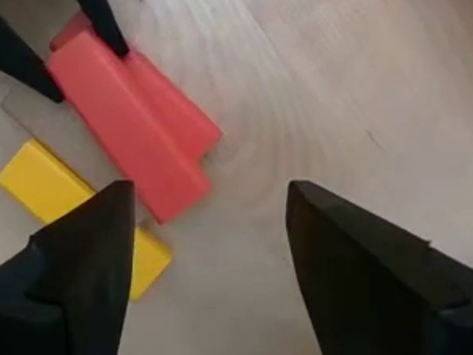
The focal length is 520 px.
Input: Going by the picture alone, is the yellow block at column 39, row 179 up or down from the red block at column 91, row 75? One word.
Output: down
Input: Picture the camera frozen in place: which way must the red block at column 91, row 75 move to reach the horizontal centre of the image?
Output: right
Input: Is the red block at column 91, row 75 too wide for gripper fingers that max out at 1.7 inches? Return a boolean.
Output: false
